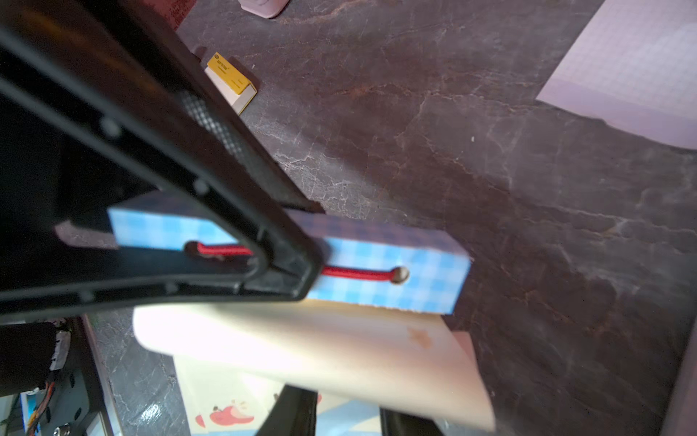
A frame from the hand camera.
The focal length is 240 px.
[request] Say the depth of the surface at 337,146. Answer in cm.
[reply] 21.6 centimeters.
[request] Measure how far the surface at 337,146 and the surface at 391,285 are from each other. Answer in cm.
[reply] 16.6 centimeters.
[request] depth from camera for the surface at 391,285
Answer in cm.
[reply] 6.9 centimeters.
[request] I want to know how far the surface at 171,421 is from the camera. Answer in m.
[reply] 0.203 meters.
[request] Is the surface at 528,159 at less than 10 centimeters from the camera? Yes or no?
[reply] No.
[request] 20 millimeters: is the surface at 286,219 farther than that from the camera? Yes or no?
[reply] Yes.
